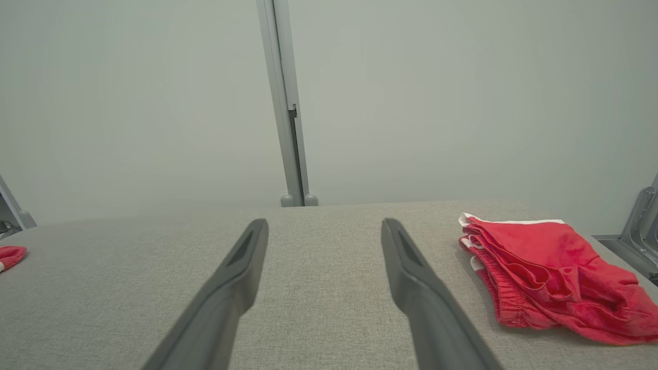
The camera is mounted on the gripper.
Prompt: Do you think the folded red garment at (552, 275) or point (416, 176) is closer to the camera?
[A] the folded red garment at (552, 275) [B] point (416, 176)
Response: [A] the folded red garment at (552, 275)

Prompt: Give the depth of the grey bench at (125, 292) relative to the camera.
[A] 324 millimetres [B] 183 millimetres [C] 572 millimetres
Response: [A] 324 millimetres

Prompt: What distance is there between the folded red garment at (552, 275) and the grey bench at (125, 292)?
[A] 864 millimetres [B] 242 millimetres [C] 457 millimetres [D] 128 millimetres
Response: [C] 457 millimetres

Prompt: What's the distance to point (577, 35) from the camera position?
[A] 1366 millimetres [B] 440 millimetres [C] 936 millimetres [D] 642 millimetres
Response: [D] 642 millimetres

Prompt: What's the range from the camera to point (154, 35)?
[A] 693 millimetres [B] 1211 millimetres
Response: [A] 693 millimetres

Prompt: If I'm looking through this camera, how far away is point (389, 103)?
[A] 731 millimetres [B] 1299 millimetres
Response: [A] 731 millimetres

